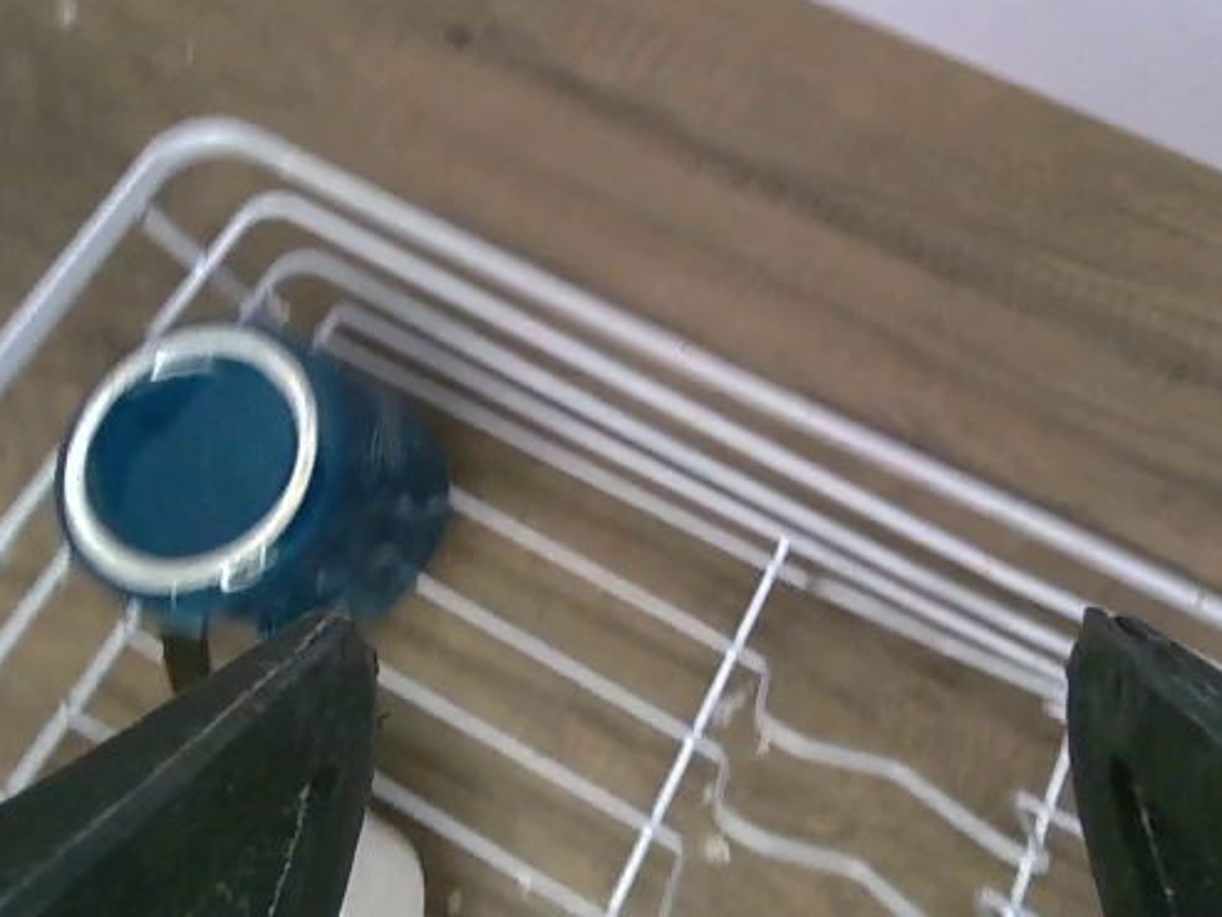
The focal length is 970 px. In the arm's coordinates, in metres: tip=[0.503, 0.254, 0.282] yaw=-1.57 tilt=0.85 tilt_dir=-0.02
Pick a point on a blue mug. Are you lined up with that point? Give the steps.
Blue mug: pixel (241, 482)
Where the gripper would land, going straight down: (707, 720)
Error right in the image ≈ -0.126 m
Error up in the image ≈ 0.057 m
Image right, in the arm's axes = (cos(yaw), sin(yaw)) = (cos(-1.57), sin(-1.57)) = (0.001, -1.000)
Image up, in the arm's axes = (-sin(yaw), cos(yaw)) = (1.000, 0.001)
Move = error right × image right + error up × image up = -0.126 × (0.001, -1.000) + 0.057 × (1.000, 0.001) = (0.057, 0.126) m
New position = tip + move = (0.503, 0.254) + (0.057, 0.126) = (0.560, 0.380) m
Distance to move = √(0.057² + 0.126²) = 0.138 m
Lined up (within 0.02 m)? 0.138 ≥ 0.02, so no
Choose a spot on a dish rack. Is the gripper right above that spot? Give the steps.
Dish rack: pixel (841, 551)
Where the gripper would land, going straight down: (707, 720)
Error right in the image ≈ 0.049 m
Error up in the image ≈ 0.058 m
Image right, in the arm's axes = (cos(yaw), sin(yaw)) = (cos(-1.57), sin(-1.57)) = (0.001, -1.000)
Image up, in the arm's axes = (-sin(yaw), cos(yaw)) = (1.000, 0.001)
Move = error right × image right + error up × image up = 0.049 × (0.001, -1.000) + 0.058 × (1.000, 0.001) = (0.058, -0.049) m
New position = tip + move = (0.503, 0.254) + (0.058, -0.049) = (0.561, 0.205) m
Distance to move = √(0.058² + (-0.049)²) = 0.076 m
Lined up (within 0.02 m)? 0.076 ≥ 0.02, so no
